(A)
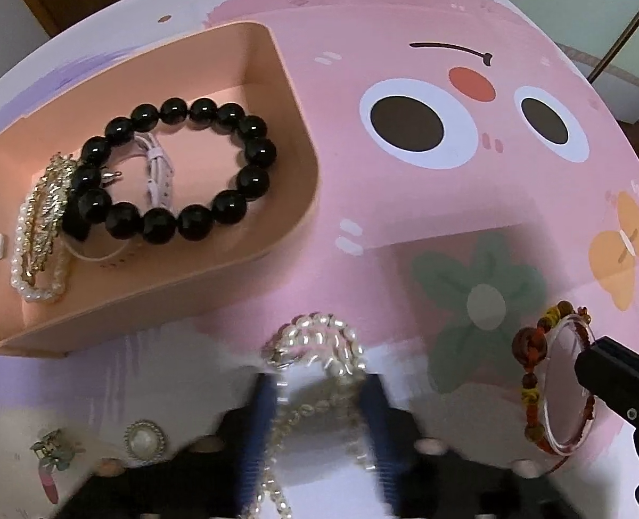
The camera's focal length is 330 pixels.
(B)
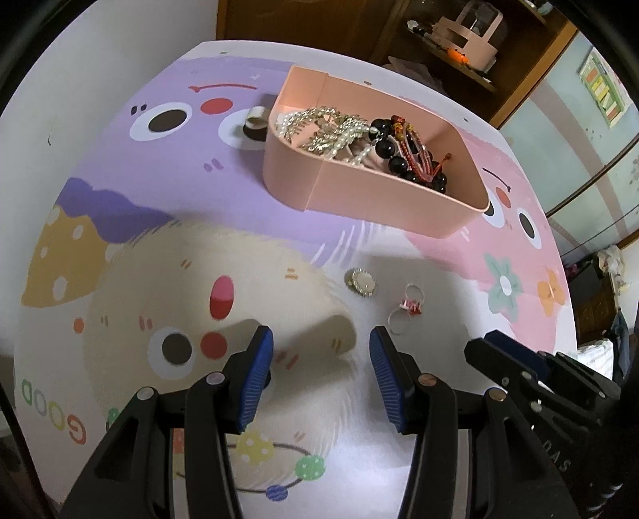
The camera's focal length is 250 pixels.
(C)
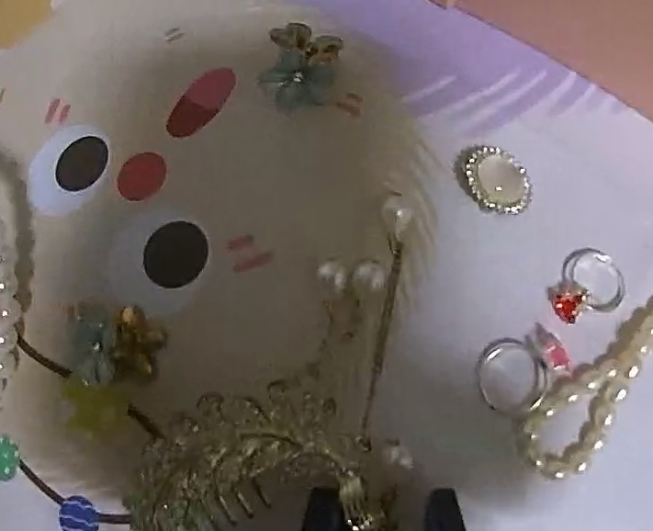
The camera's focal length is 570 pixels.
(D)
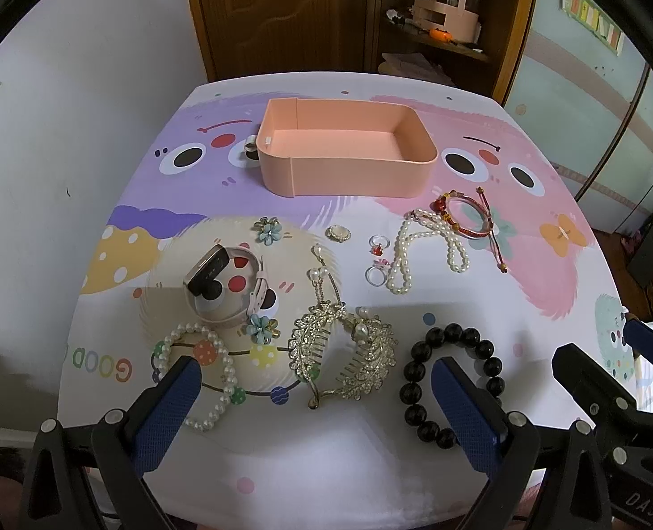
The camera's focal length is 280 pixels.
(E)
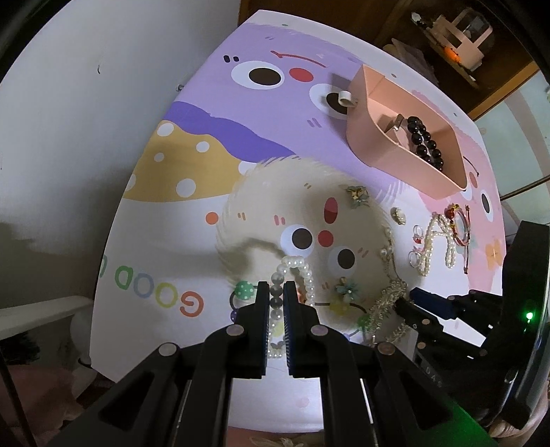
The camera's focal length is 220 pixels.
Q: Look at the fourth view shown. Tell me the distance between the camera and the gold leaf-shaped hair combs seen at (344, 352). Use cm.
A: About 18.8 centimeters.
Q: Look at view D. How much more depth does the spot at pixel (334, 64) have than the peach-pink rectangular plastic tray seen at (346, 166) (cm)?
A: About 94.9 centimeters.
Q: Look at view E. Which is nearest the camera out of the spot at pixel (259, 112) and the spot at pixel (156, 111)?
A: The spot at pixel (259, 112).
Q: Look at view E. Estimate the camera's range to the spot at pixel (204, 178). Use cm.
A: About 18.1 centimeters.
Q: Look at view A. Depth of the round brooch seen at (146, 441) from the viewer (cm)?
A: About 11.4 centimeters.
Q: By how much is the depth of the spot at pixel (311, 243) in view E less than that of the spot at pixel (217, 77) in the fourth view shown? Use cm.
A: 102.3 centimeters.
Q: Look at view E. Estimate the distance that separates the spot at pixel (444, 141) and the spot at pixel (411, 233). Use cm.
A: About 18.3 centimeters.
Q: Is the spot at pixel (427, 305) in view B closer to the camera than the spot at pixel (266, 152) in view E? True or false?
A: True.
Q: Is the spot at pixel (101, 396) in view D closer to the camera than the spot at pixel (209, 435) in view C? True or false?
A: False.
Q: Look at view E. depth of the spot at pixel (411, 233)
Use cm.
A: About 21.1 centimeters.
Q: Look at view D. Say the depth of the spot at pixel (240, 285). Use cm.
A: About 21.3 centimeters.
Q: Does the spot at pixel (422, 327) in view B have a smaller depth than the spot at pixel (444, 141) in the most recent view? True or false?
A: True.
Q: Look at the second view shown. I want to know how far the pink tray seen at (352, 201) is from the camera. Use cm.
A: About 15.4 centimeters.
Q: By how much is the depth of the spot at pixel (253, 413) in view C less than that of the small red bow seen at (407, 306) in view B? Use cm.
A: 2.7 centimeters.
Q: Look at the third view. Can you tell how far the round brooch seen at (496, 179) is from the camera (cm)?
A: About 14.2 centimeters.
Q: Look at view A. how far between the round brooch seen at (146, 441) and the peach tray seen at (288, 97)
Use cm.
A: About 15.7 centimeters.
